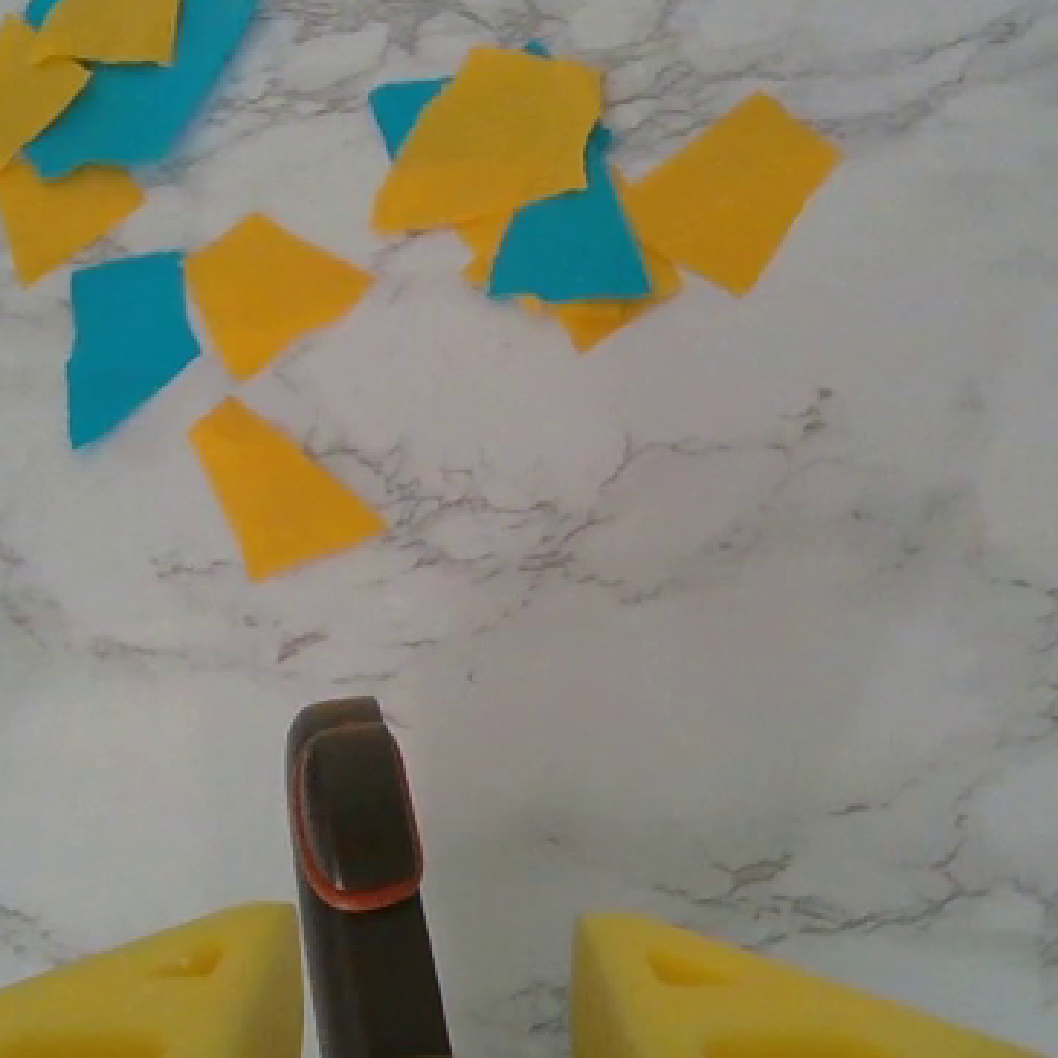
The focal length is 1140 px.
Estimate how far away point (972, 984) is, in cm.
25.0
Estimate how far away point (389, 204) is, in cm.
36.0
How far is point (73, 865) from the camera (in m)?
0.30
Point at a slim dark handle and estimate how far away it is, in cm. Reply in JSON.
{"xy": [346, 772], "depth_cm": 16.0}
